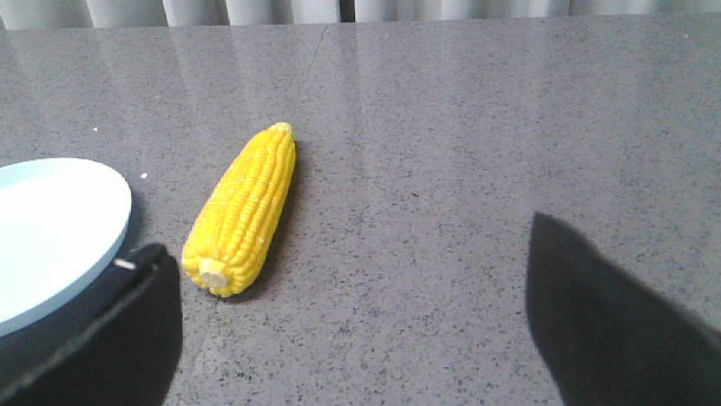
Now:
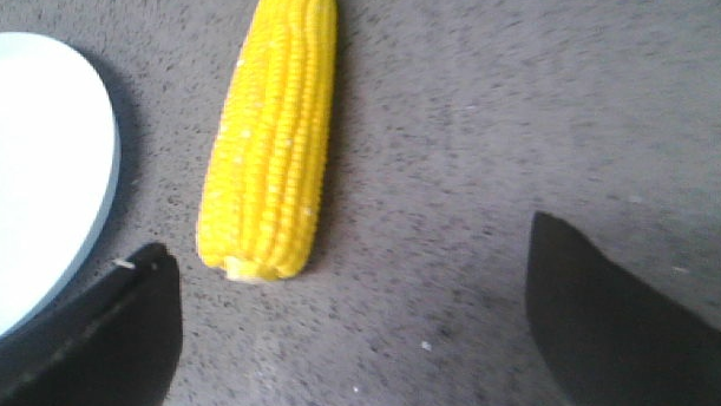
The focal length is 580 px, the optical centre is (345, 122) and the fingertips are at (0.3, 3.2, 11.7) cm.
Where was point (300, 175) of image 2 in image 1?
[261, 219]
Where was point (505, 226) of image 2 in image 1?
[391, 274]
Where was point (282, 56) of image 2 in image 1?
[260, 160]
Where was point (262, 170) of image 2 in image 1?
[238, 209]
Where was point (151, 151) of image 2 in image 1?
[148, 233]
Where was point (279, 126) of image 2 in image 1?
[253, 191]
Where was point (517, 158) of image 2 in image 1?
[403, 240]
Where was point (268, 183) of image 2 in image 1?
[240, 216]
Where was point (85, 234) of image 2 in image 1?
[90, 266]
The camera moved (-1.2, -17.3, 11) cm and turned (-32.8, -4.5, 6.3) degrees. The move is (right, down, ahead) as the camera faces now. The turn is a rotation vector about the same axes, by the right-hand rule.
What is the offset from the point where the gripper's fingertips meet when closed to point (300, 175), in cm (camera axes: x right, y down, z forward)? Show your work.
Same point in image 1: (261, 219)
Lens distortion: small
Without the rotation = (261, 219) rotated by (32.8, 4.5, -6.3) degrees = (296, -120)
Parallax in y = -120 - 175 = -295 px
Pixels from centre = -120 - 122 = -242 px
Depth = (focal length * move down - pixels from centre * move ahead) / parallax = (580 * (-17.3) - (-242) * 11) / (-295) = (-10034 - (-2662)) / (-295) = -7372 / (-295) = 25.0 cm
Right of the camera = (x - centre x) * depth / focal length = (300 - 345) * 25.0 / 580 = -1.9 cm
Down from the camera = (y - centre y) * depth / focal length = (175 - 122) * 25.0 / 580 = 2.3 cm
Offset = (right, down, depth) - fingertips = (-1.9, 2.3, 25.0) - (0.3, 3.2, 11.7) = (-2.2, -0.9, 13.3) cm
Between the fingers? no
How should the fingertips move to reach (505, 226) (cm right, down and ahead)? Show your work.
Same point in image 1: (391, 274)
Lens distortion: small
Without the rotation = (391, 274) rotated by (32.8, 4.5, -6.3) degrees = (438, -76)
Parallax in y = -76 - 226 = -302 px
Pixels from centre = -76 - 122 = -198 px
Depth = (focal length * move down - pixels from centre * move ahead) / parallax = (580 * (-17.3) - (-198) * 11) / (-302) = (-10034 - (-2178)) / (-302) = -7856 / (-302) = 26.0 cm
Right of the camera = (x - centre x) * depth / focal length = (505 - 345) * 26.0 / 580 = 7.2 cm
Down from the camera = (y - centre y) * depth / focal length = (226 - 122) * 26.0 / 580 = 4.7 cm
Offset = (right, down, depth) - fingertips = (7.2, 4.7, 26.0) - (0.3, 3.2, 11.7) = (6.9, 1.5, 14.3) cm
Between the fingers? no
